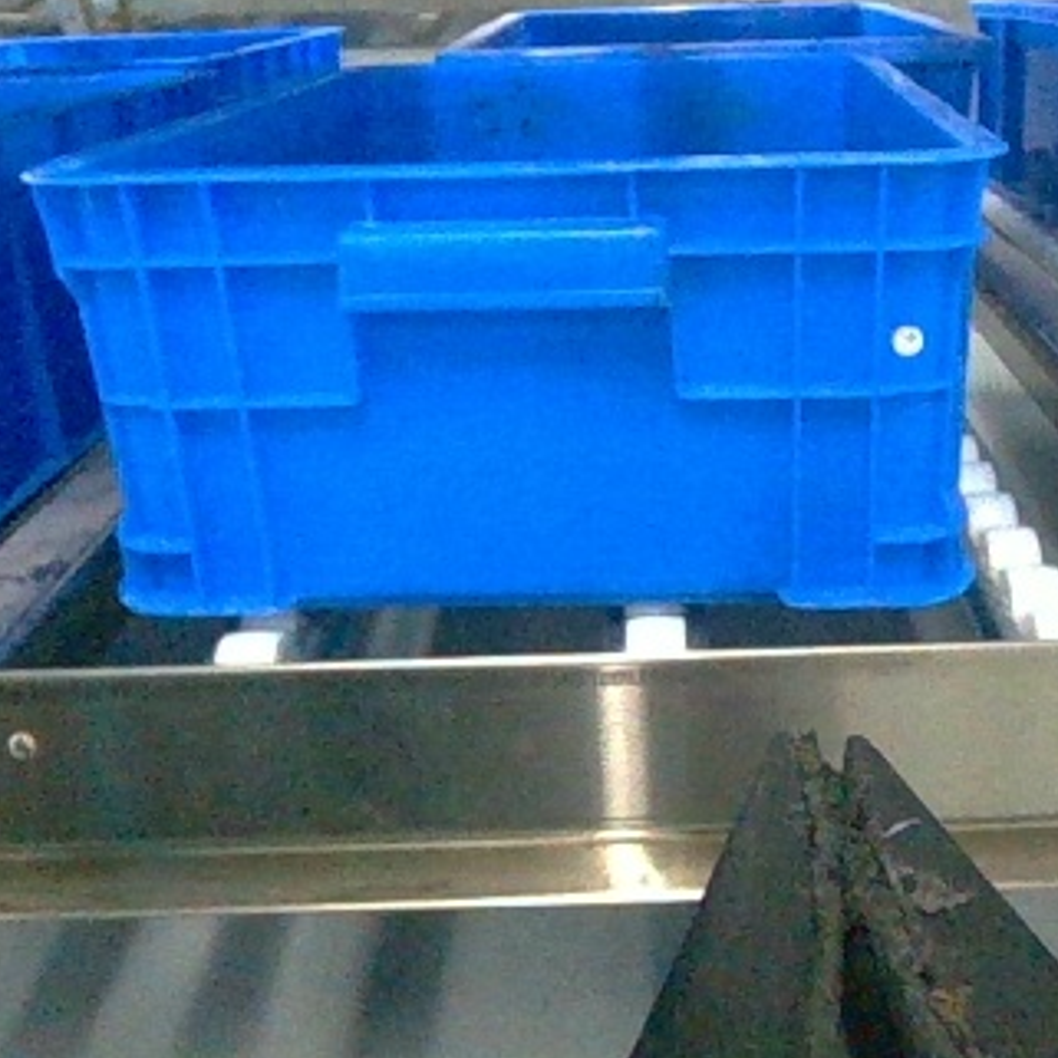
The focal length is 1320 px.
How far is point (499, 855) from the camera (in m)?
0.44
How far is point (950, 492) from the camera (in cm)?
46.6
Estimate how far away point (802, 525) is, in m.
0.47
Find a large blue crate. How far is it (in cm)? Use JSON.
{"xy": [496, 327], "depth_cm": 43.7}
